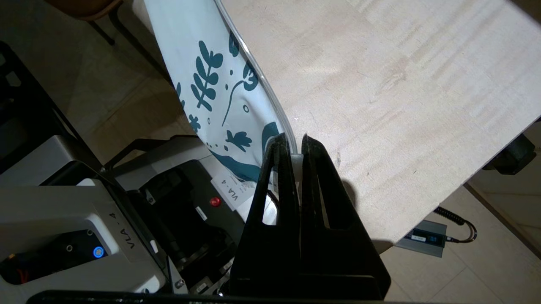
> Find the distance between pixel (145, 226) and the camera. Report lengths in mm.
It's about 446 mm away.
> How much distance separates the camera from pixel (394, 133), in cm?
Approximately 19.4 cm.
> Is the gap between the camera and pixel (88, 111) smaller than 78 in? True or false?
True
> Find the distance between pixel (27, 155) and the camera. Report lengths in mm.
Approximately 410 mm.
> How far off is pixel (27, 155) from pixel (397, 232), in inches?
About 20.2 in apart.
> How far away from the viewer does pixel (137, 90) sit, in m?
The camera is 1.114 m from pixel (137, 90).
